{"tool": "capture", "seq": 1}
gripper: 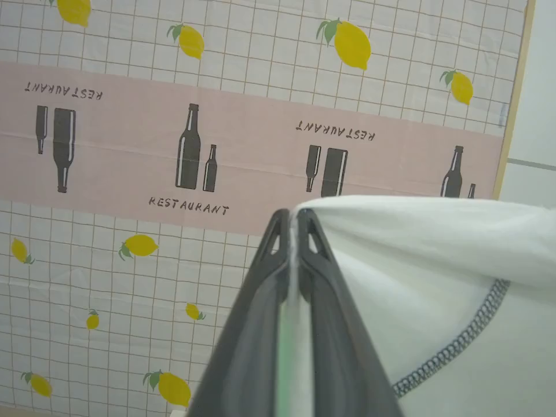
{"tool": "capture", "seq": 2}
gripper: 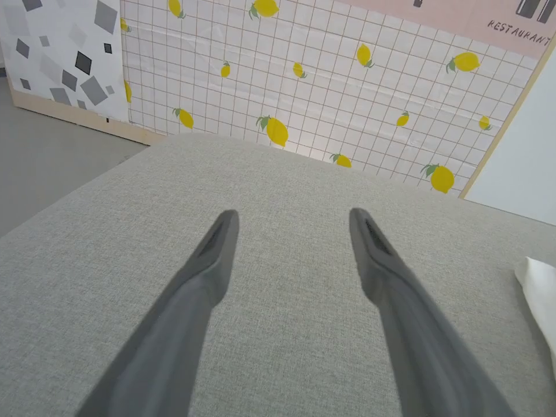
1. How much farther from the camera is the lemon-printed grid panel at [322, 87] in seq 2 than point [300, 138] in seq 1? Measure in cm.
26.2cm.
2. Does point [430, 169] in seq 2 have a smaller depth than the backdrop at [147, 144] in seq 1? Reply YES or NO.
NO.
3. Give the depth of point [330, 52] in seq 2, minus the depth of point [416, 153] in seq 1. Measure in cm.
19.1cm.
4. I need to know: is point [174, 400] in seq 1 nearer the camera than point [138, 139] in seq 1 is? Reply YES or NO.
NO.
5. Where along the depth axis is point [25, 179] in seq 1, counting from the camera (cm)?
63.1cm.
